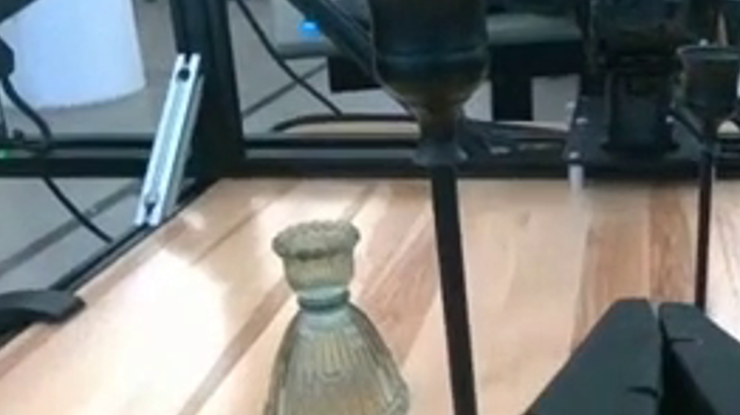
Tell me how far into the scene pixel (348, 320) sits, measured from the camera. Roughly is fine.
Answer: It's roughly 44 centimetres from the lens.
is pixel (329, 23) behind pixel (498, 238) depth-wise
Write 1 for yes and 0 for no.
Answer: 1
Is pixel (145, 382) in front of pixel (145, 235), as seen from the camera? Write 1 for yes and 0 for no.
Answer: 1
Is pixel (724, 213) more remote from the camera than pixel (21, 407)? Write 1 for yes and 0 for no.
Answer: 1
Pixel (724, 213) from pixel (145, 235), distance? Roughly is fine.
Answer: Looks like 42 centimetres.
